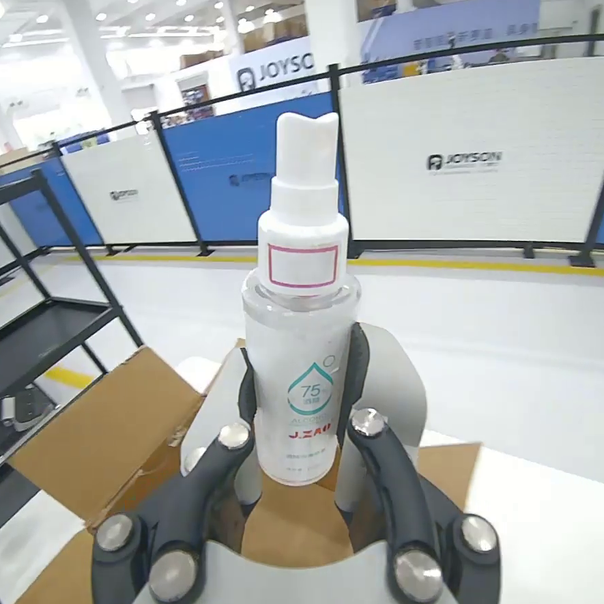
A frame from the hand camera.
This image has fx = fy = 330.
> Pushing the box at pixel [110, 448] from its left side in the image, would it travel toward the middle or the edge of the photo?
the middle
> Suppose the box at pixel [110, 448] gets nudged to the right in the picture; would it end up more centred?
yes
